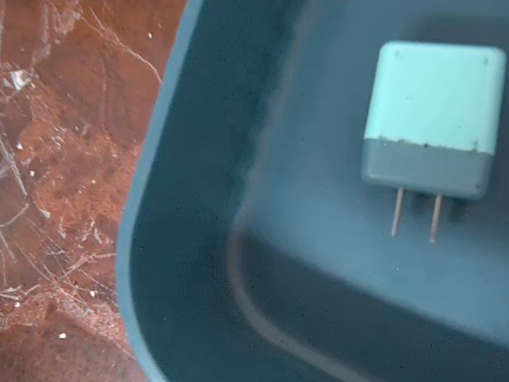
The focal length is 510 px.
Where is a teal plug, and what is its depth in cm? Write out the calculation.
Location: (431, 133)
Edge pixels: (364, 131), (495, 149)
Apparent size = sqrt((495 - 364)^2 + (149 - 131)^2) = 132 px
Physical size: about 4.1 cm
Distance from the camera = focal length * physical size / apparent size = 510 * 4.1 / 132 = 15.8 cm
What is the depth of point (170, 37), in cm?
23.6
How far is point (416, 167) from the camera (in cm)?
16.8
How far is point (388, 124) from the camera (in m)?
0.172
